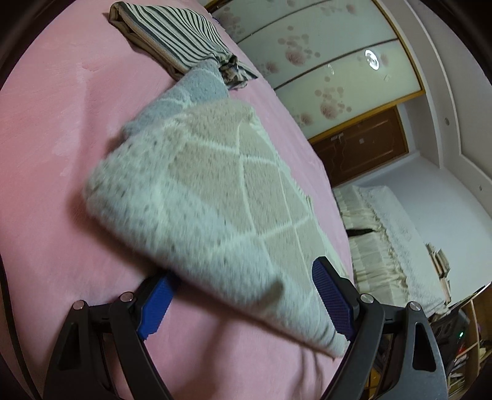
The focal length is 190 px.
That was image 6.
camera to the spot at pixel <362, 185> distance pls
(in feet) 8.7 ft
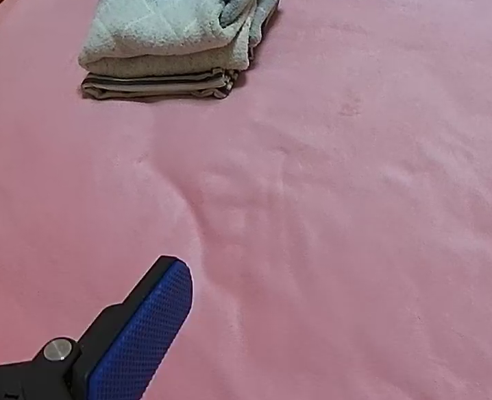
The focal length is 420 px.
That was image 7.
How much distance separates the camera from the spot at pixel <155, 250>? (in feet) 1.4 ft
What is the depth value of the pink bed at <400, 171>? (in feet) 1.4 ft
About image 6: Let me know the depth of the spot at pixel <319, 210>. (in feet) 1.7 ft
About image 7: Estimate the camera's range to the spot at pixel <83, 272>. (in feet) 1.4 ft
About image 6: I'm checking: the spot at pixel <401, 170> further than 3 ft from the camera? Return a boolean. true
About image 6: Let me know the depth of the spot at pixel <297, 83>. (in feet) 5.5 ft
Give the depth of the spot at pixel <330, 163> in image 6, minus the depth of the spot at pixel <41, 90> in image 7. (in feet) 7.1 ft
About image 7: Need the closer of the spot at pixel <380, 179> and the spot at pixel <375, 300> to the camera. the spot at pixel <375, 300>
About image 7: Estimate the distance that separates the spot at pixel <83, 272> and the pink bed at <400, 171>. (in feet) 1.1 ft
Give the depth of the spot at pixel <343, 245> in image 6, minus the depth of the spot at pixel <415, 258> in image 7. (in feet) 1.1 ft
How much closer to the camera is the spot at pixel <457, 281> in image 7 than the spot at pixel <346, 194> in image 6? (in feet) 4.9 ft
